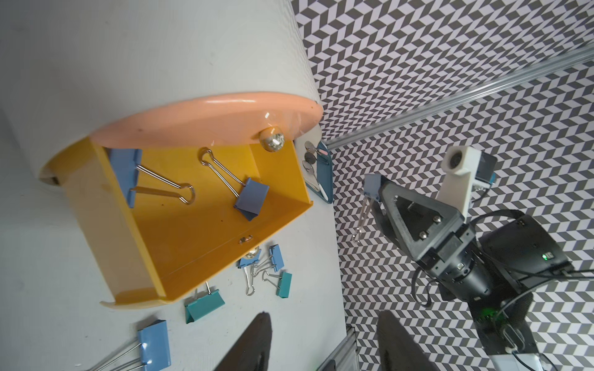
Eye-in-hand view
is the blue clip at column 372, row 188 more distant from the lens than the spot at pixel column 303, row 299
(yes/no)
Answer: no
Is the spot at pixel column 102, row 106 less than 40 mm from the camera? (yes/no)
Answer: no
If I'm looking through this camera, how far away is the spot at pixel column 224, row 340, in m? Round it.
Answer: The spot at pixel column 224, row 340 is at a depth of 0.34 m.
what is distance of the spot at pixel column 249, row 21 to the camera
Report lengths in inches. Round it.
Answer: From where the picture was taken, the spot at pixel column 249, row 21 is about 5 in away.
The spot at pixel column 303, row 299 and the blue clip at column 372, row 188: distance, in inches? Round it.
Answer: The real-world distance between the spot at pixel column 303, row 299 and the blue clip at column 372, row 188 is approximately 17 in.
